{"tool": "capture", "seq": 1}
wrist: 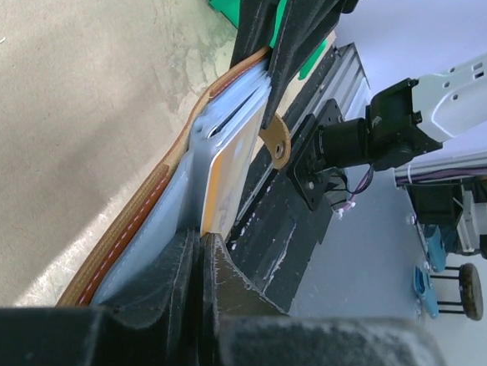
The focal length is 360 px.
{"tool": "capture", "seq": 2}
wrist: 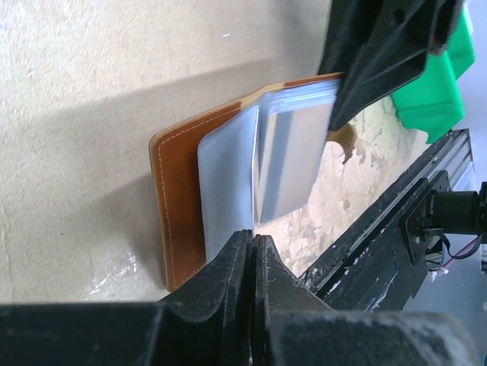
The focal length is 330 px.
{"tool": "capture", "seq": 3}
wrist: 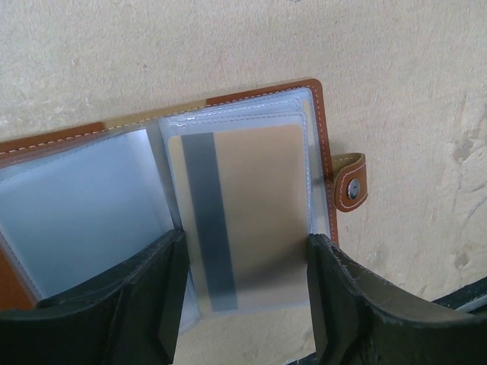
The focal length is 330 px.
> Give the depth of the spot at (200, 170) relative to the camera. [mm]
136
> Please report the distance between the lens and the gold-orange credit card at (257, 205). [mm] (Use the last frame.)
141
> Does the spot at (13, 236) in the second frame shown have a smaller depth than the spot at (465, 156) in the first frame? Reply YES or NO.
YES
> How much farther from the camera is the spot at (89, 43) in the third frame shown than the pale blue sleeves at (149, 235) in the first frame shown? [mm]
38
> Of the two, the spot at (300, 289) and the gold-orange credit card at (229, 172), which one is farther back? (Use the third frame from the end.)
spot at (300, 289)
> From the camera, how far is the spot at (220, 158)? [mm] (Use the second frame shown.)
168
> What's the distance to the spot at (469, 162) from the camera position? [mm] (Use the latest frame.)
201
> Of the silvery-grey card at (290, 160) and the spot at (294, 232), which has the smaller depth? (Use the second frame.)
silvery-grey card at (290, 160)
